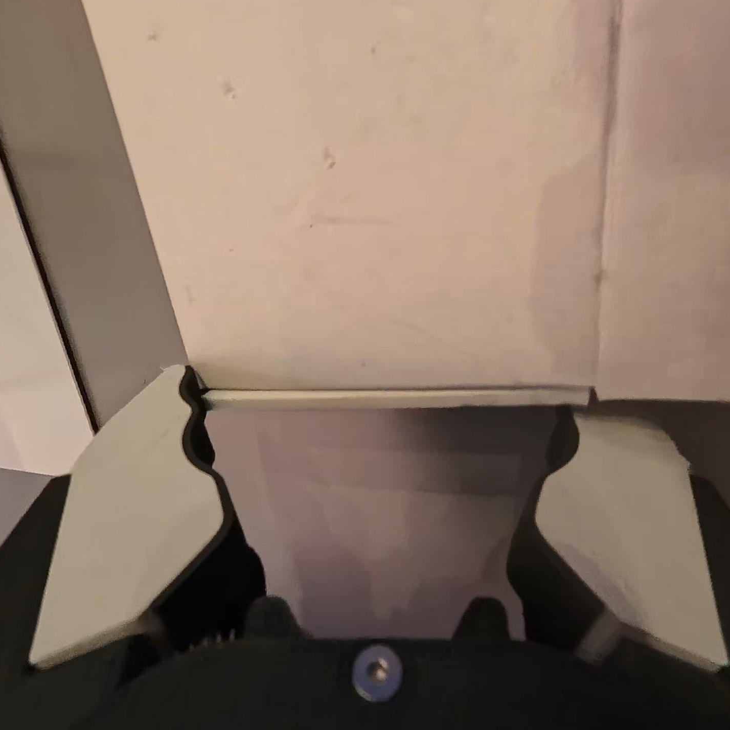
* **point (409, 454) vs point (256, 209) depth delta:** 2.7 inches
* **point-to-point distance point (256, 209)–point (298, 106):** 0.9 inches
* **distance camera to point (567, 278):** 3.2 inches
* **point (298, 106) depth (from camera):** 3.5 inches
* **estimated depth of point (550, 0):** 2.7 inches
